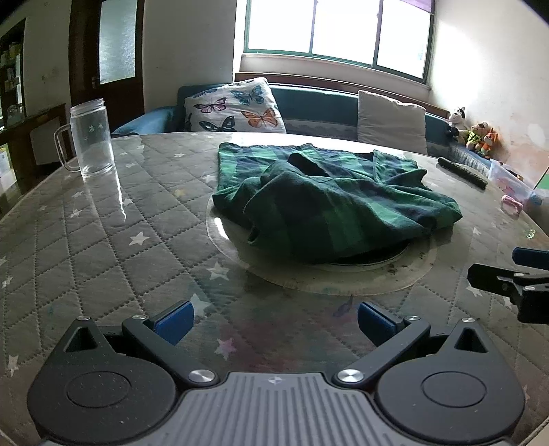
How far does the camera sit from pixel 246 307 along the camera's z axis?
0.200 metres

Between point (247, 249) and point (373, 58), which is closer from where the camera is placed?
point (247, 249)

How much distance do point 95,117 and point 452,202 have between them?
0.619 metres

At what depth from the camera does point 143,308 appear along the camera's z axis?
0.612 feet

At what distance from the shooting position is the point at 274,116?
1.560 meters

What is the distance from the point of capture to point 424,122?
1.622 m

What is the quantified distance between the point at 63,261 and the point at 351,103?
1.996 m

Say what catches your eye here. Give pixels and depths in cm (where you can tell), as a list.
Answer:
- round turntable [405, 274]: 24.3 cm
- clear glass mug [91, 141]
- quilted star-patterned table [103, 247]: 23.8 cm
- plastic box [508, 178]

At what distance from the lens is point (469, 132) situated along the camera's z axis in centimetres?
155.7

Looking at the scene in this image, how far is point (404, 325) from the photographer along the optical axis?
9.2cm

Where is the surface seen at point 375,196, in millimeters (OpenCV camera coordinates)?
(135, -60, 326)

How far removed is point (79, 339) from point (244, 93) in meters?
1.766

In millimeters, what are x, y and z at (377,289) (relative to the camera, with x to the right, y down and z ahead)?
(95, 46, 225)

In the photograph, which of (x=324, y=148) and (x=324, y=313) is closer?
(x=324, y=313)

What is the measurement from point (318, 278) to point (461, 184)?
1.723 feet

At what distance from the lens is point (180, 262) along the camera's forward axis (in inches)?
9.17

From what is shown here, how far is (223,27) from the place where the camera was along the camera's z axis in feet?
4.661

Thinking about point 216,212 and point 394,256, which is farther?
point 216,212
